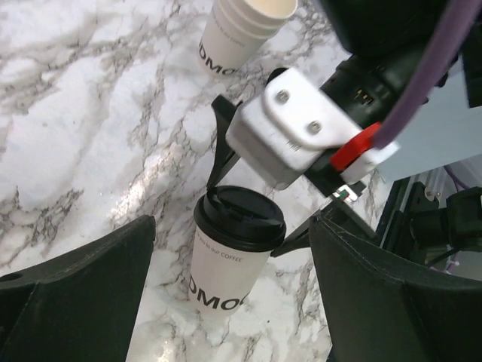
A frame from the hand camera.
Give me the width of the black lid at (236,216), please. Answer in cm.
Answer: About 8.5 cm.
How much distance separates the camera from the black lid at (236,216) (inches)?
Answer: About 10.1 in.
